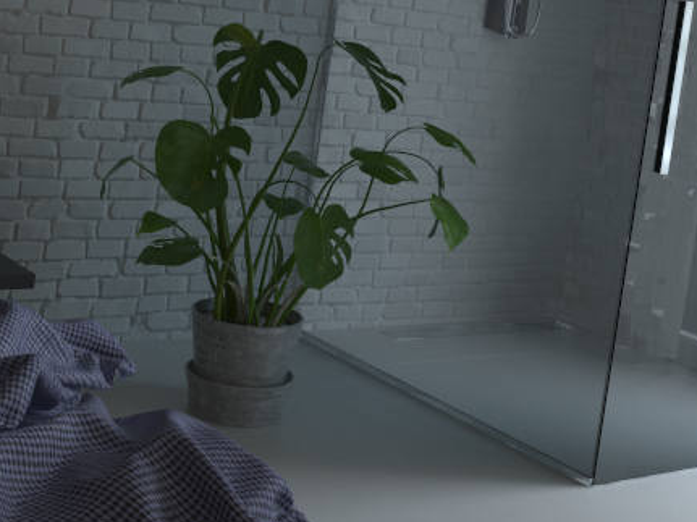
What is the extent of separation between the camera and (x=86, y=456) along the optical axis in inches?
73.7

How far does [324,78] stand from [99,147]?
2.69 feet

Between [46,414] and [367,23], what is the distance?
2522mm

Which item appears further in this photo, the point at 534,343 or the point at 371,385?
the point at 371,385

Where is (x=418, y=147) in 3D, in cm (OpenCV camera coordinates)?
(21, -34, 430)

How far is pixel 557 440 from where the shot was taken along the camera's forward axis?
153 inches

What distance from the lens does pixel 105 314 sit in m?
4.42

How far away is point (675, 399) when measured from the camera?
390cm

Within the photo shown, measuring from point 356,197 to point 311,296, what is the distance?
0.41 m

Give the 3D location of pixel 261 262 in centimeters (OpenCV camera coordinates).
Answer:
(-28, 0, 472)

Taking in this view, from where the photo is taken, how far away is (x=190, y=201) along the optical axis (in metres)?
3.36

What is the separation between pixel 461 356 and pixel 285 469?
0.77 metres

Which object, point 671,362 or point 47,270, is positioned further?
point 47,270

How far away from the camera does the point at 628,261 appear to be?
3654mm

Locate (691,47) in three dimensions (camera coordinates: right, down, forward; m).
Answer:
(0.88, -0.54, 3.61)

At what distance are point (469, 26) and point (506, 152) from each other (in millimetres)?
401

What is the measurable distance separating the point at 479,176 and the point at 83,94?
3.89ft

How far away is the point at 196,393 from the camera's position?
12.7 ft

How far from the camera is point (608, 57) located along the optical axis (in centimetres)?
367

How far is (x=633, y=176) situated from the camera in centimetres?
362
